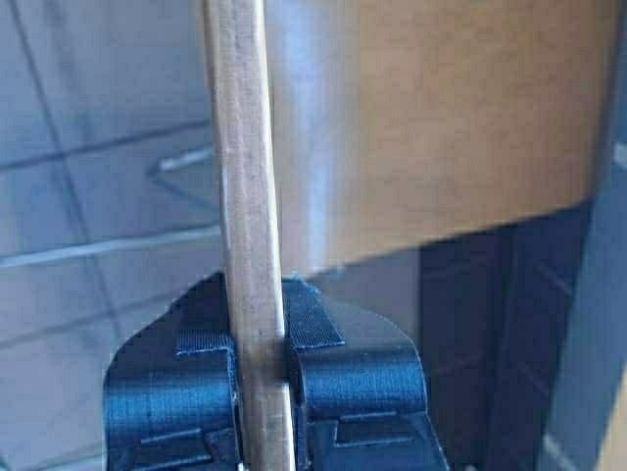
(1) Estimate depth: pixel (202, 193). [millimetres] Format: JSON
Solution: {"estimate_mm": 920}
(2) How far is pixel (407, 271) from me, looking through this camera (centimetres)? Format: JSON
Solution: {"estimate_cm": 112.0}
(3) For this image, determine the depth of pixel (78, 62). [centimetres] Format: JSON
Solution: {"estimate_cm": 78.9}
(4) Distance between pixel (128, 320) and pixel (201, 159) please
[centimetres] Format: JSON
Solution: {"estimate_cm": 26.9}
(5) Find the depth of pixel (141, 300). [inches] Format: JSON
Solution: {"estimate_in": 37.8}
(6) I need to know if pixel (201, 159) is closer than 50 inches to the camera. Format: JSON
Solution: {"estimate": true}
